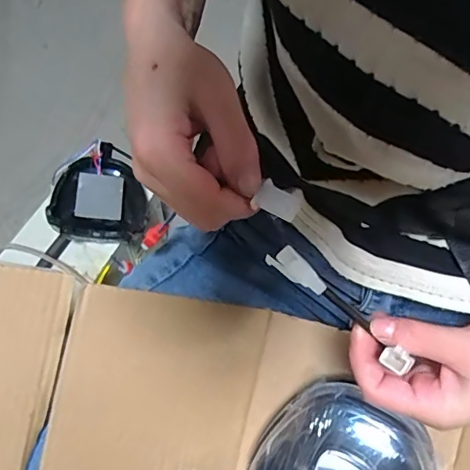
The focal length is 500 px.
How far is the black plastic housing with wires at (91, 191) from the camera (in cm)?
71.7
